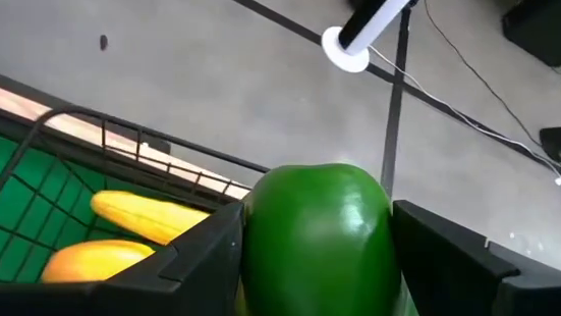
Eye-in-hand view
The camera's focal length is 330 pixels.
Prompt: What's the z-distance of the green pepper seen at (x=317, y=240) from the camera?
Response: 8.9 centimetres

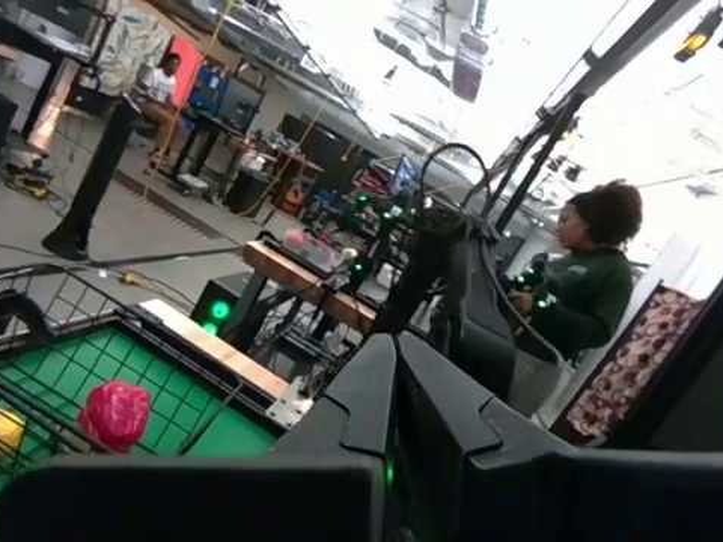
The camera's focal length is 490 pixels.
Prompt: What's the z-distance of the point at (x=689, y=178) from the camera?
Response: 416.9 centimetres

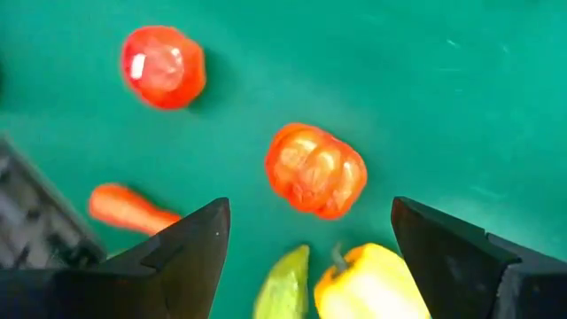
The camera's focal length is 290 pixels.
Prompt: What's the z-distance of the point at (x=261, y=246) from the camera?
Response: 30.4 centimetres

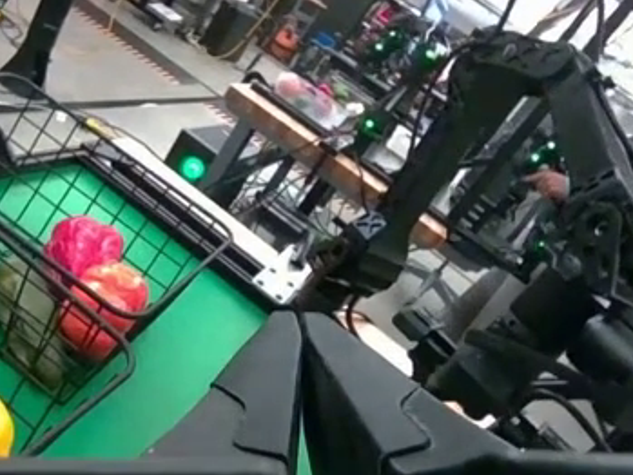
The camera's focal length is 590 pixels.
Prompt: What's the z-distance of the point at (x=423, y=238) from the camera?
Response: 168.7 centimetres

